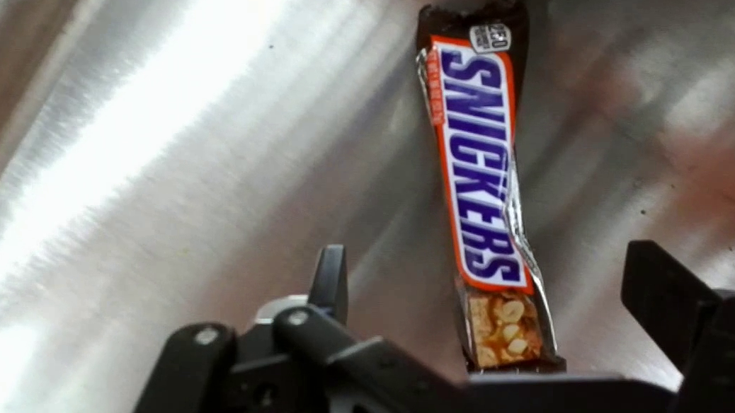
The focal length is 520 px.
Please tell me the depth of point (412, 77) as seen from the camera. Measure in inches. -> Roughly 7.2 in.
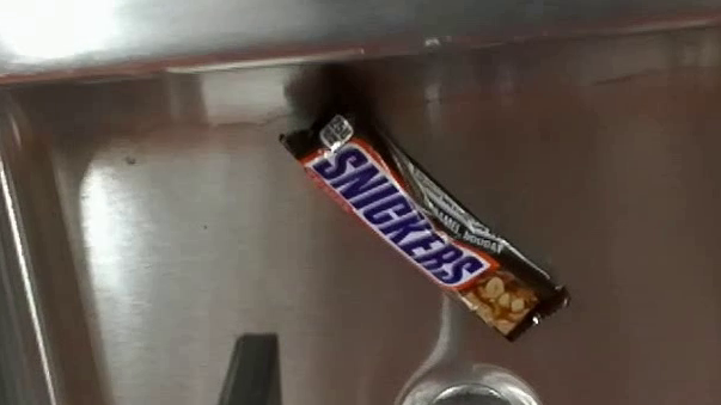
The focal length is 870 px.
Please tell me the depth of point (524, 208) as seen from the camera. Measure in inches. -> Roughly 14.1 in.
